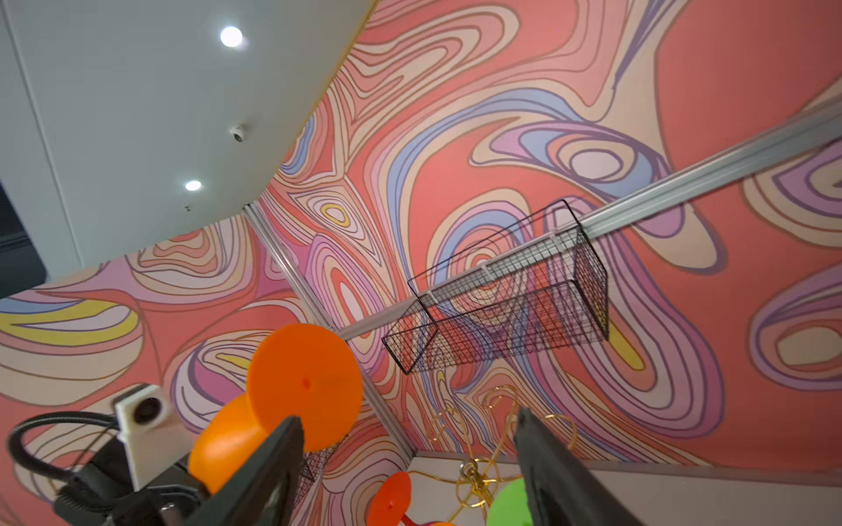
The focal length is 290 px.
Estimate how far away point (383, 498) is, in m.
0.400
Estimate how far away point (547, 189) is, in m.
0.502
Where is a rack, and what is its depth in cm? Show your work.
Position in the image: (519, 302)
Edges: (465, 248), (518, 354)
Span in the image = sqrt((518 - 465)^2 + (354 - 248)^2) = 119 px
Real span ≈ 25.2 cm
Distance = focal length * real span / span in the image = 290 * 25.2 / 119 = 61.4 cm
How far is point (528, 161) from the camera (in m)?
0.501
